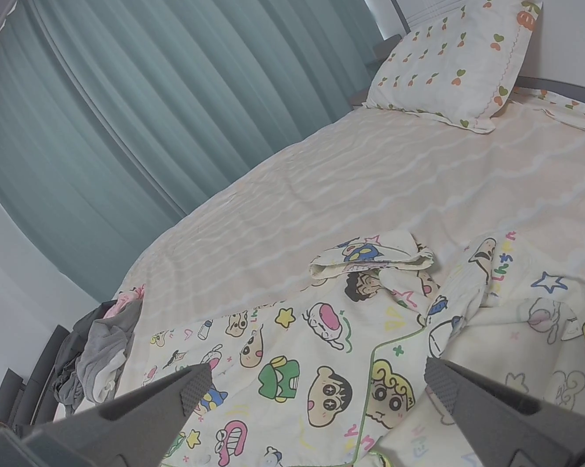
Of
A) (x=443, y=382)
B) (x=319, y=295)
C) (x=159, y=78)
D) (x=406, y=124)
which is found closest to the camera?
(x=443, y=382)

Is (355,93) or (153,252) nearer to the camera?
(153,252)

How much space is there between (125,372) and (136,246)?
1.615 m

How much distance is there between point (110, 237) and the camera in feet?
5.362

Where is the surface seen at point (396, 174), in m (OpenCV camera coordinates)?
(0.185, -0.109, 0.377)

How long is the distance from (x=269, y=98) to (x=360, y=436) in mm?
1461

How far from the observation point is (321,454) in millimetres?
124

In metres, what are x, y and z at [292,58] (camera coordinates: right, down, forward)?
(-0.018, -0.991, 1.115)

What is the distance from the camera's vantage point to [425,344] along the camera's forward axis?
0.131m

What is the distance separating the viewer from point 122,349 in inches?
17.59

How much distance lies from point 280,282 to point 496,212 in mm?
298

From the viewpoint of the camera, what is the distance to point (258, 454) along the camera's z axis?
0.149 m

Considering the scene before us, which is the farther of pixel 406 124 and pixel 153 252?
pixel 153 252

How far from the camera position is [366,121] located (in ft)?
2.378

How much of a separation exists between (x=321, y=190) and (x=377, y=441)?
0.456 meters

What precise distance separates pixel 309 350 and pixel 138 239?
1.945 meters

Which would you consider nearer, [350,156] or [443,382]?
[443,382]

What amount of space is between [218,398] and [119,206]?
5.956 ft

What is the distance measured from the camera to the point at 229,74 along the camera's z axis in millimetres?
1138

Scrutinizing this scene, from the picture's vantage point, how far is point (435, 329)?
0.129m

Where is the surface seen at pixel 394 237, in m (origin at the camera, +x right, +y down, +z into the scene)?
(0.115, 0.003, 0.242)

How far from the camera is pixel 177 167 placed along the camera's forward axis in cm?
140.0

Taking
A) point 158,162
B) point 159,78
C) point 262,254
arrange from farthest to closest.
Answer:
1. point 158,162
2. point 159,78
3. point 262,254
